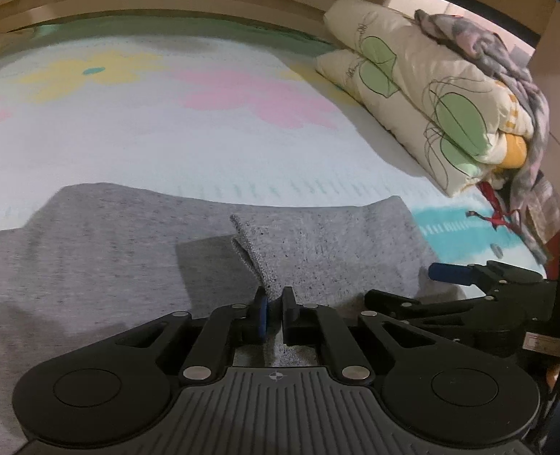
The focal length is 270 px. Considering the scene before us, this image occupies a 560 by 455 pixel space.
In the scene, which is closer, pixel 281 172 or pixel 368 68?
pixel 281 172

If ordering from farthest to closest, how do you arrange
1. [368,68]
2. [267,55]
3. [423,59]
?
[267,55] → [368,68] → [423,59]

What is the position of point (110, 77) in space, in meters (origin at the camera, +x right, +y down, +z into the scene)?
(-0.311, -0.282, 0.375)

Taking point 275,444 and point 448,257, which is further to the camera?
point 448,257

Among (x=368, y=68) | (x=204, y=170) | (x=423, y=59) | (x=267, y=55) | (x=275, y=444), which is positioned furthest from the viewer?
(x=267, y=55)

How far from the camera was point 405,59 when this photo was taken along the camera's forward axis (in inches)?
17.65

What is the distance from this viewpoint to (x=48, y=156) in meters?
0.217

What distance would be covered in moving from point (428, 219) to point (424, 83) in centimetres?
29.0

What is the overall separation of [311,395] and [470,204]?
1.966 ft

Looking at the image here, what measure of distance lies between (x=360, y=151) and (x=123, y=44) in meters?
0.661

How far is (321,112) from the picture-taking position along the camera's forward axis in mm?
501

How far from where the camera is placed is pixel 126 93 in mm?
348

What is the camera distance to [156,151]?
0.902 feet

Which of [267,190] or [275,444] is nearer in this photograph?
[275,444]

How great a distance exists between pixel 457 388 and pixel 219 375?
62 mm

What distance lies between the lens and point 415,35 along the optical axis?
1.412 ft

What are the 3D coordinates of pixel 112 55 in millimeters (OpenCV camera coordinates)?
(-391, -413, 451)

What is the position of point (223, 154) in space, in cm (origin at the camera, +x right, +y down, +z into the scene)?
(-6.6, -8.7, 30.8)

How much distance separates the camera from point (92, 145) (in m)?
0.250

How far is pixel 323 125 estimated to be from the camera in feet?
1.509

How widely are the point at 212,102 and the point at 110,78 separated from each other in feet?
0.714

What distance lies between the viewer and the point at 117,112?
0.306 metres

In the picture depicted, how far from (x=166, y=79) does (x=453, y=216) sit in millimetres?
570
